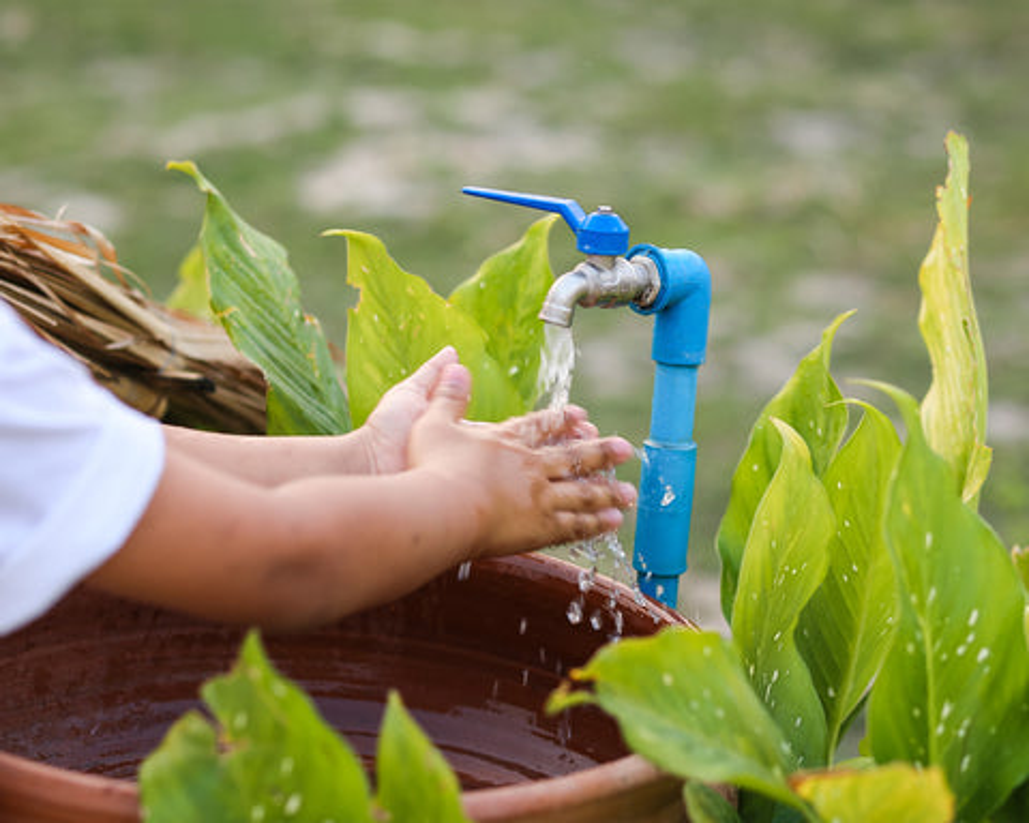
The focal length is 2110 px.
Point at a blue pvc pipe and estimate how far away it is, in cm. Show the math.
Position in the image: (672, 419)
Edge pixels: (659, 599), (684, 251)
Span in the image = √((684 - 659)² + (599 - 251)²) = 349 px
Real span ≈ 17.2 cm
Depth = focal length · real span / span in the image = 2110 · 17.2 / 349 = 104.0 cm
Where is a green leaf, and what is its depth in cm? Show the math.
Position in the image: (952, 335)
Edge pixels: (948, 138), (965, 498)
Span in the image = √((965 - 948)² + (498 - 138)²) = 360 px
Real span ≈ 17.7 cm
Depth = focal length · real span / span in the image = 2110 · 17.7 / 360 = 103.7 cm
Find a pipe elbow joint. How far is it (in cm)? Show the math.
Position in the image: (678, 305)
Edge pixels: (672, 249), (684, 365)
Span in the image = √((684 - 672)² + (365 - 249)²) = 117 px
Real span ≈ 5.7 cm
Depth = focal length · real span / span in the image = 2110 · 5.7 / 117 = 102.8 cm
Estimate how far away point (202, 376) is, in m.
1.163
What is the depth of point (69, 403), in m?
0.813
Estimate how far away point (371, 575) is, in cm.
86.1
